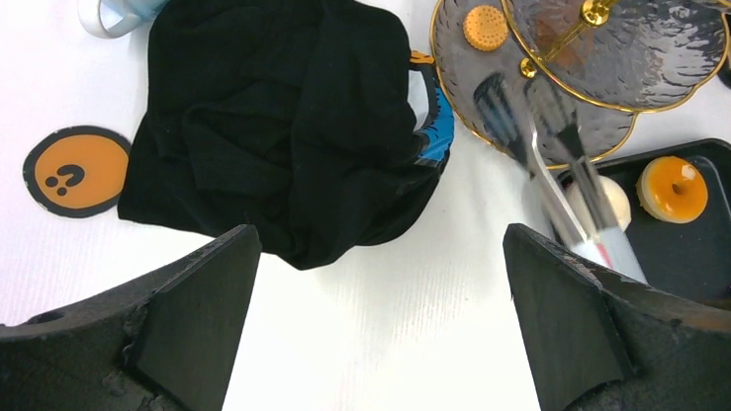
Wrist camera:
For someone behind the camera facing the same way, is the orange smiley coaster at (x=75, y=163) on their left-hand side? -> yes
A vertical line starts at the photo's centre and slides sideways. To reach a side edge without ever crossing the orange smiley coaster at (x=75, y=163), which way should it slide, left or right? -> right
